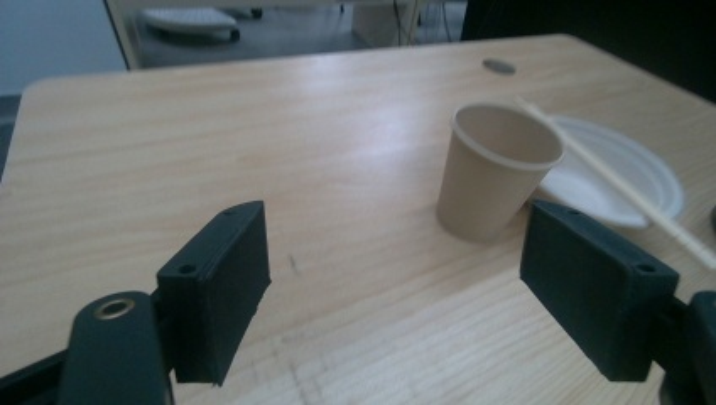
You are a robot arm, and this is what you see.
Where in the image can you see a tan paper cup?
<495, 169>
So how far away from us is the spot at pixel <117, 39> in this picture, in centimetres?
126.9
